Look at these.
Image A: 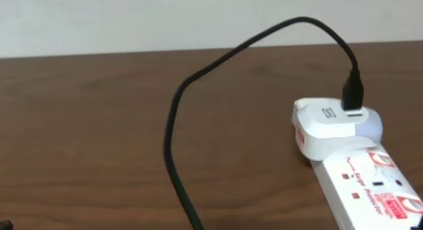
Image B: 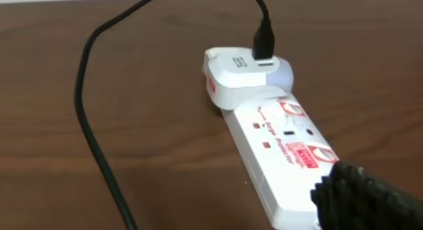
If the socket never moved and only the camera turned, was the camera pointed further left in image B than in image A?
No
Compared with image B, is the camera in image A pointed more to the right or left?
Left
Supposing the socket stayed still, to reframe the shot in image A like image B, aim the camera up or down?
Down
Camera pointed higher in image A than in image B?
Yes
